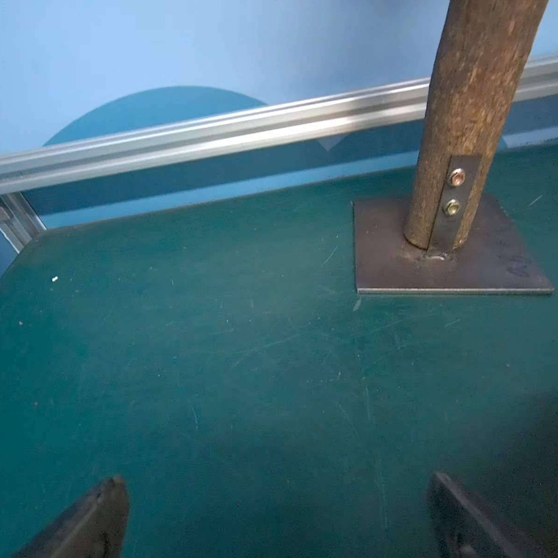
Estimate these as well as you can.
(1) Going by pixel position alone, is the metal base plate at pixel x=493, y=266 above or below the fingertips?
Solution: Above
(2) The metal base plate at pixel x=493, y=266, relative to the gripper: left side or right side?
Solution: Right
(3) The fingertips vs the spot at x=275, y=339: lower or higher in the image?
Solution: Lower
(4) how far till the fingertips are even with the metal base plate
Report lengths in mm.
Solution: About 165 mm
